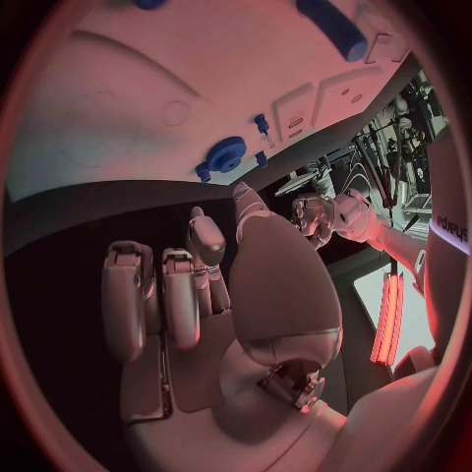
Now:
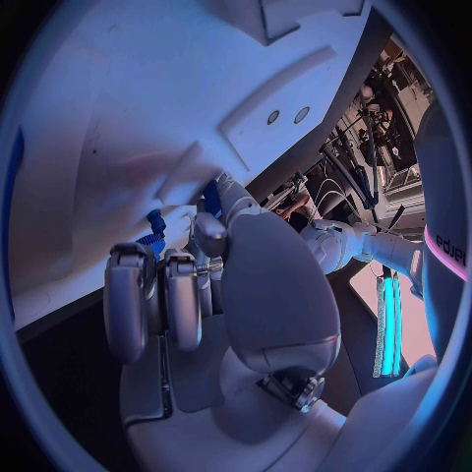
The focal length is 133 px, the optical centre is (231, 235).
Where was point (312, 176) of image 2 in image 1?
[336, 168]
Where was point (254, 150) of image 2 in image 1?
[324, 109]
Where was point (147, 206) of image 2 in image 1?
[264, 106]
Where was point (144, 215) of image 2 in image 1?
[256, 113]
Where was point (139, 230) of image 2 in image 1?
[242, 126]
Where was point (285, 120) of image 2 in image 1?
[346, 98]
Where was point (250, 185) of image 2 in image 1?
[301, 141]
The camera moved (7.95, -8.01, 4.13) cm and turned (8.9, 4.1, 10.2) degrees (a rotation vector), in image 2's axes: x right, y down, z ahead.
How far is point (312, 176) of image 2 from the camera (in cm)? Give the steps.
In image 1: (336, 168)
Lens distortion: too large to triangulate
Depth ≈ 122.0 cm
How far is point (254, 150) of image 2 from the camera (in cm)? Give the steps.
In image 1: (324, 109)
Lens distortion: too large to triangulate
Depth ≈ 12.8 cm
